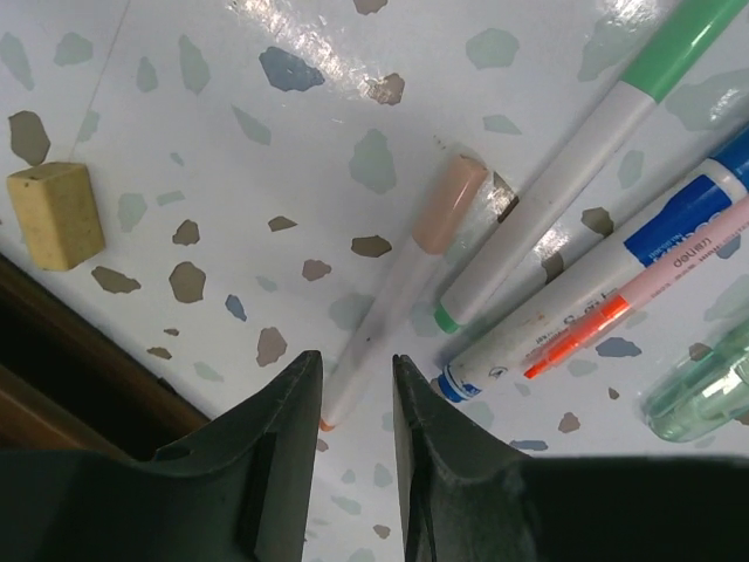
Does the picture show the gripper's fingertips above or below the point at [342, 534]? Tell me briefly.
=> In the picture, the gripper's fingertips are above the point at [342, 534].
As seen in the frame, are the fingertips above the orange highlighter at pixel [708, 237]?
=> No
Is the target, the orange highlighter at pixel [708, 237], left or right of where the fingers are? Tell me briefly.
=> Right!
